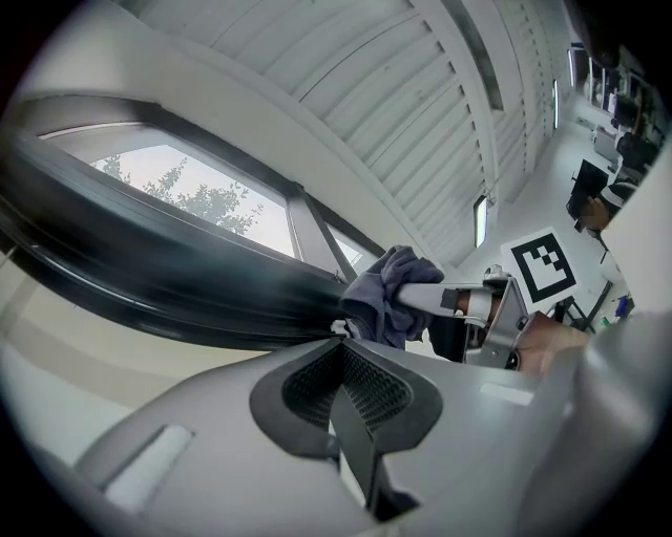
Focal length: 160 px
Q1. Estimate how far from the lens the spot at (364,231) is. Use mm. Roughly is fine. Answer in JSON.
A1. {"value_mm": 1321}

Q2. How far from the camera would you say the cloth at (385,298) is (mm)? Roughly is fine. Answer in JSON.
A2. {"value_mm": 169}

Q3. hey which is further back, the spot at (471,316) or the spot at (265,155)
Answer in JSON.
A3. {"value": "spot at (265,155)"}

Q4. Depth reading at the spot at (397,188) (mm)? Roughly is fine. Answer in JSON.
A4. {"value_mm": 1407}

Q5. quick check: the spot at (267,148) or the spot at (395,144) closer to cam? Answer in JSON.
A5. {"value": "spot at (267,148)"}

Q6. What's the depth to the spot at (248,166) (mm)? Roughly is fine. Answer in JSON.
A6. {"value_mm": 683}

